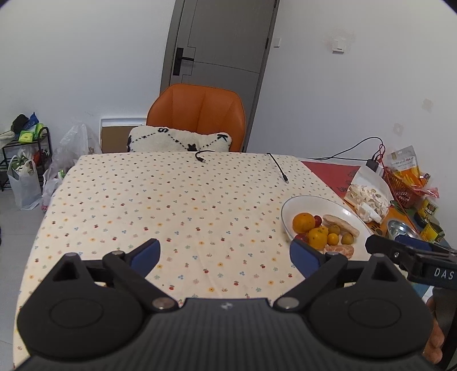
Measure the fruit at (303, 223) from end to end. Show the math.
Actual size: about 3.8 cm
Endpoints: (303, 212), (303, 233)
Size in pixels = 233 - 212 = 21 px
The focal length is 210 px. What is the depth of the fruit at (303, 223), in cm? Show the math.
Distance = focal length * actual size / size in pixels = 210 * 3.8 / 21 = 38.0 cm
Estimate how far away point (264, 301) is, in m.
0.061
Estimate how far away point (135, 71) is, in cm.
136.8
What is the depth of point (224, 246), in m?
0.334
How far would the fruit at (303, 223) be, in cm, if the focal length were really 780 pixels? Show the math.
Distance = focal length * actual size / size in pixels = 780 * 3.8 / 21 = 141.1 cm
